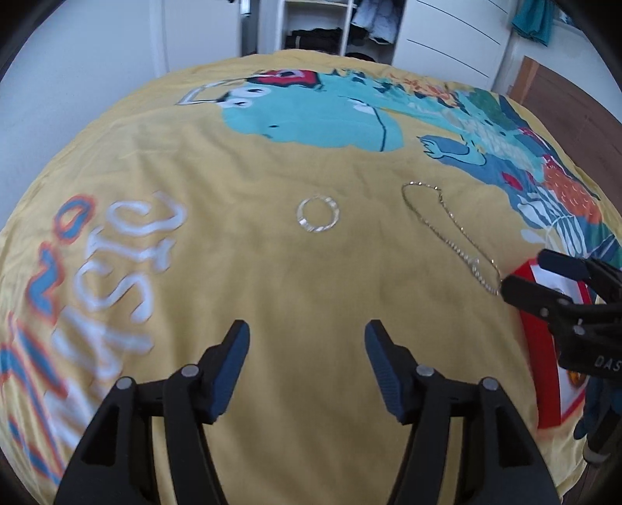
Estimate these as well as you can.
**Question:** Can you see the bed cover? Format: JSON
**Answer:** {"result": true}

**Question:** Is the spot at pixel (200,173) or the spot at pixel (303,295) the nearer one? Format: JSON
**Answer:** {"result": "spot at pixel (303,295)"}

